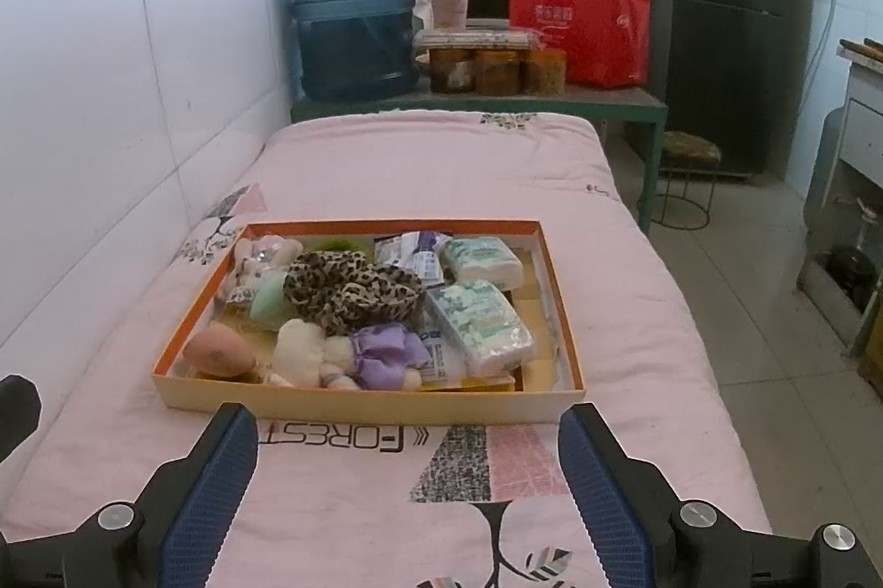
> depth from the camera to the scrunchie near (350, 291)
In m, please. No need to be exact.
0.36
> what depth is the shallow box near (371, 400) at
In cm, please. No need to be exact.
32
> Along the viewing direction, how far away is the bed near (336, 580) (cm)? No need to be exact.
24
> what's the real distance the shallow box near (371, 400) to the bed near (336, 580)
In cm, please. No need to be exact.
12
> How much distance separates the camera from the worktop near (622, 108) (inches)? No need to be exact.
39
